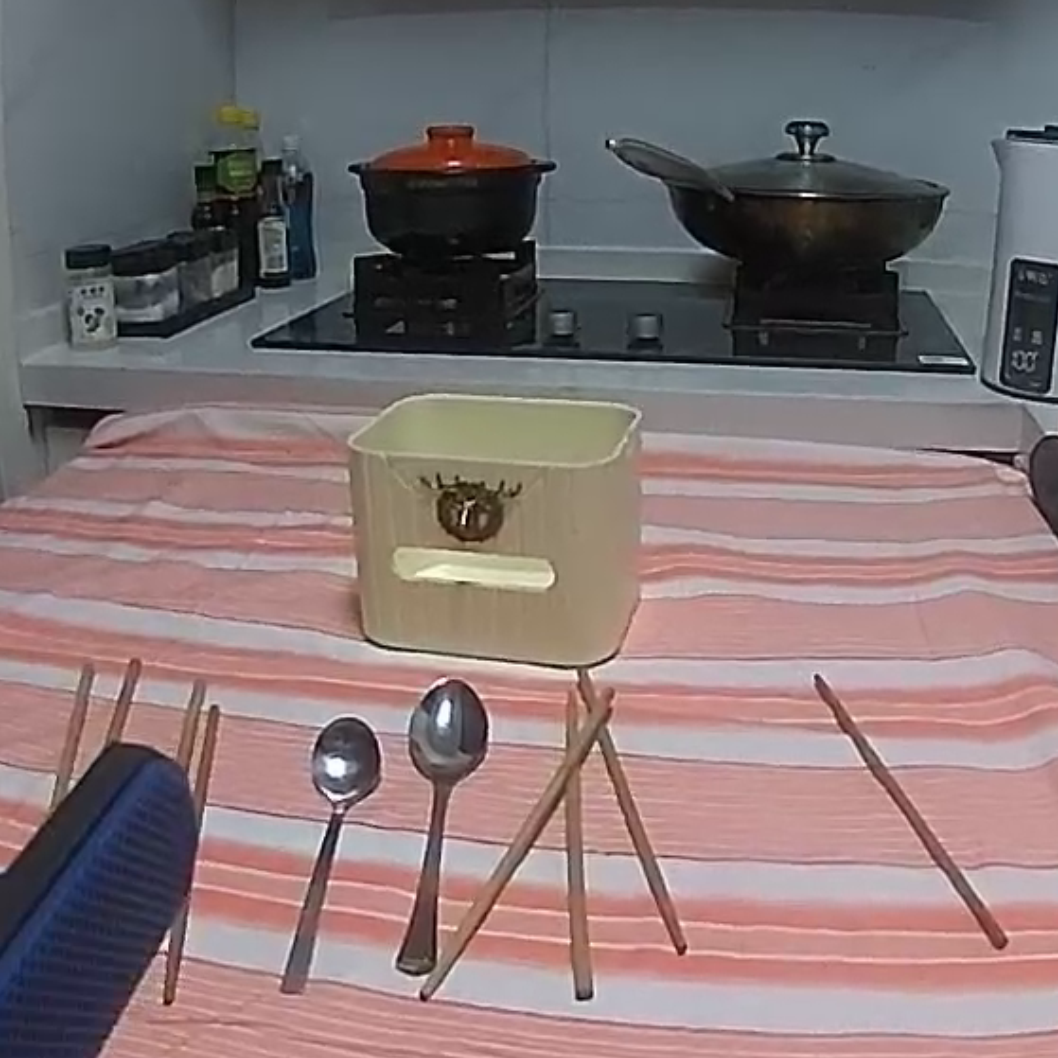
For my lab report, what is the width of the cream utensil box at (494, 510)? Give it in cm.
16.7
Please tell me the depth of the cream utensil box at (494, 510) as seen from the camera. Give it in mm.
651
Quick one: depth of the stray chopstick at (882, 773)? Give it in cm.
55.8
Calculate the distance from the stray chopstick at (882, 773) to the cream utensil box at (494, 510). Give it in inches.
10.2
